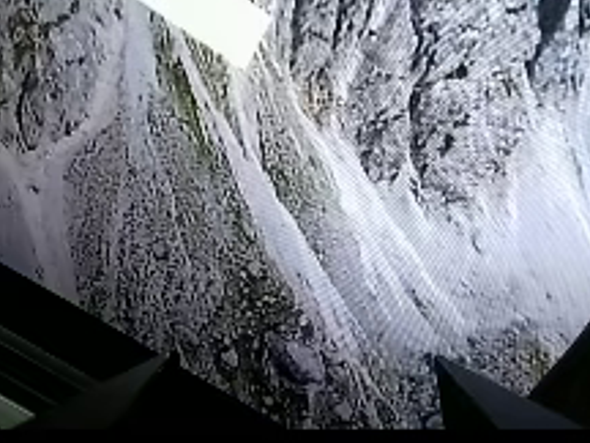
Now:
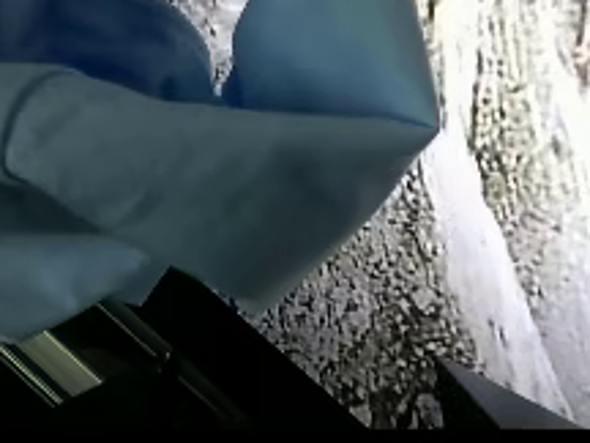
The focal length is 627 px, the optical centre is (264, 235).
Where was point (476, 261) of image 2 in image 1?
[281, 237]
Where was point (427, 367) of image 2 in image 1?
[266, 313]
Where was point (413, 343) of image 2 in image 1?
[254, 298]
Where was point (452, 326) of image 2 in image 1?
[275, 282]
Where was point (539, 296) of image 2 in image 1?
[323, 253]
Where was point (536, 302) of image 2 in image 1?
[322, 257]
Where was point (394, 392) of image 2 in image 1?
[249, 335]
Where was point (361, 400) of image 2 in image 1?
[228, 347]
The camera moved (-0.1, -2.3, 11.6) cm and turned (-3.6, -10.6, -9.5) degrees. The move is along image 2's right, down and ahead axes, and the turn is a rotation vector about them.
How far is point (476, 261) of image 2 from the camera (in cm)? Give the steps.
In image 1: (281, 237)
Lens distortion: small
Without the rotation = (281, 237) rotated by (3.6, 10.6, 9.5) degrees = (401, 210)
Shift in x = 401 − 476 = -75 px
Pixels from centre = 401 − 264 = 137 px
Depth = (focal length × move right − pixels from centre × move ahead) / shift = (627 × (-0.1) − 137 × 11.6) / (-75) = (-62.7 − 1589.2) / (-75) = -1651.9 / (-75) = 22.0 cm
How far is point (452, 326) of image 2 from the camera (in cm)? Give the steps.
In image 1: (275, 282)
Lens distortion: small
Without the rotation = (275, 282) rotated by (3.6, 10.6, 9.5) degrees = (387, 254)
Shift in y = 254 − 326 = -72 px
Pixels from centre = 254 − 235 = 19 px
Depth = (focal length × move down − pixels from centre × move ahead) / shift = (627 × (-2.3) − 19 × 11.6) / (-72) = (-1442.1 − 220.4) / (-72) = -1662.5 / (-72) = 23.1 cm
